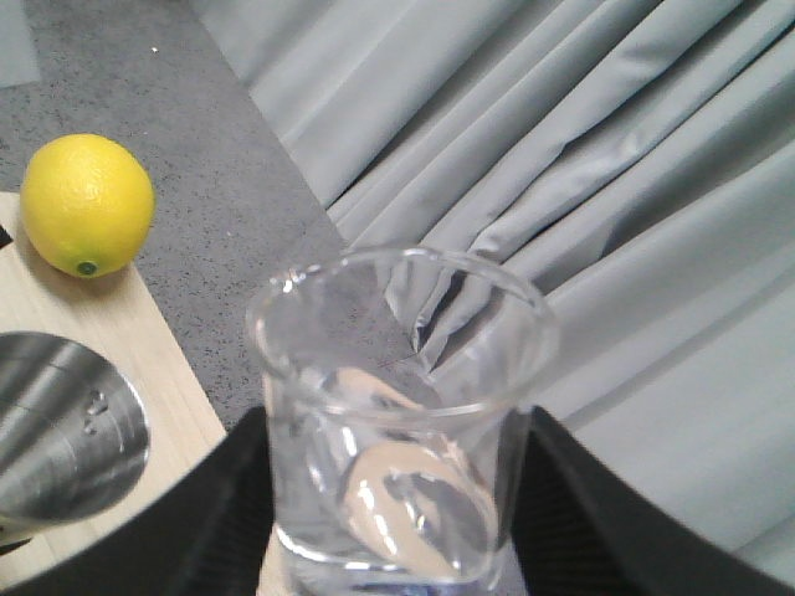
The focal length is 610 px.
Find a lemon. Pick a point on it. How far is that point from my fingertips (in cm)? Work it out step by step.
Where the fingertips would meet: at (405, 450), depth ≈ 11.7 cm
Lemon: at (87, 193), depth ≈ 30.3 cm
Forward = object depth - fingertip depth = 30.3 - 11.7 = 18.6 cm
Right of the fingertips ≈ -15.6 cm
Down from the fingertips ≈ -7.7 cm
Total distance = √(forward² + right² + down²) = √(18.6² + (-15.6)² + (-7.7)²) = 25.5 cm
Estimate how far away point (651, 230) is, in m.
0.560
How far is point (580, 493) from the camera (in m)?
0.082
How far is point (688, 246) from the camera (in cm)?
54.4
